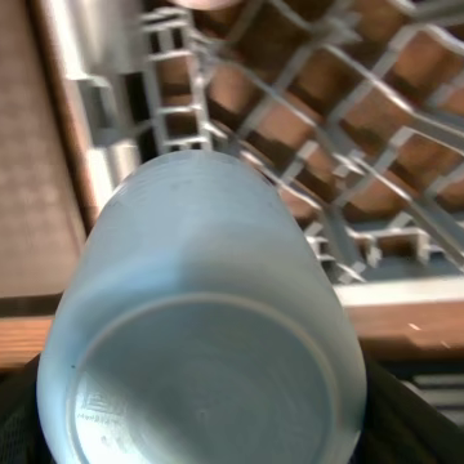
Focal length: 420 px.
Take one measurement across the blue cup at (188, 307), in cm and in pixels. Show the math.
Actual size ≈ 5.3 cm
Edges: (58, 307), (340, 307)
Size in pixels = 340 − 58 = 282 px
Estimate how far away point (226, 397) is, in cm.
7.1
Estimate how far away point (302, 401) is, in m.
0.072
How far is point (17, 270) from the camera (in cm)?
33.7
